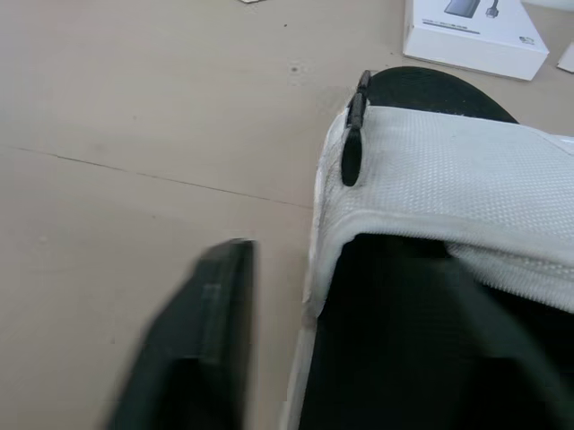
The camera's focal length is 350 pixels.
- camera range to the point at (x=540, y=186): 9.0 cm
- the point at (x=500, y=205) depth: 8.3 cm
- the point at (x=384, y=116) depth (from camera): 11.5 cm
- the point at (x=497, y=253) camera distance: 7.6 cm
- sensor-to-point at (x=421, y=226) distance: 7.6 cm
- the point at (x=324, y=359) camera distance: 9.0 cm
